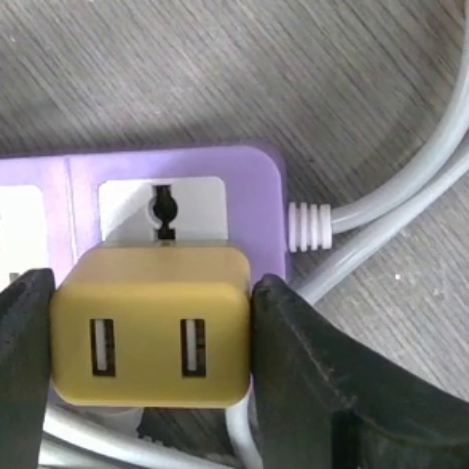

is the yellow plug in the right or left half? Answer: left
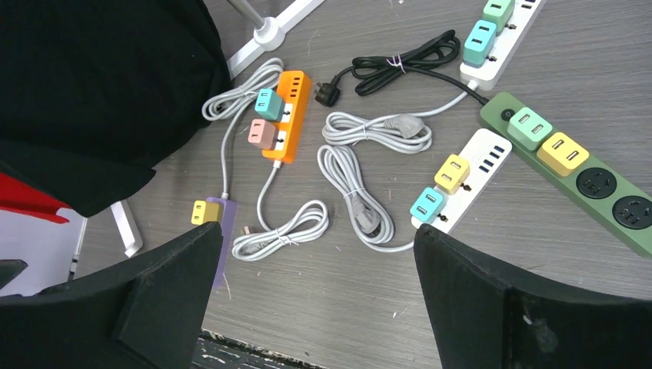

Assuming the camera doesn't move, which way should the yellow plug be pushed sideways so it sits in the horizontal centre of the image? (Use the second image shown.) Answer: left
